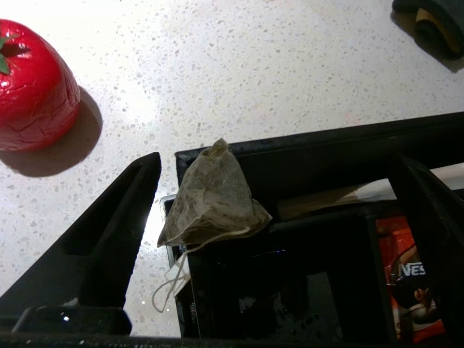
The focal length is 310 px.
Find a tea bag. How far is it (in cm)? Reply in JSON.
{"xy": [215, 213], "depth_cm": 10.9}
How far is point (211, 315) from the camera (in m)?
0.13
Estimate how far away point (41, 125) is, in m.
0.19
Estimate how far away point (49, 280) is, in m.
0.07
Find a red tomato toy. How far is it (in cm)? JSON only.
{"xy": [9, 83], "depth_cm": 17.3}
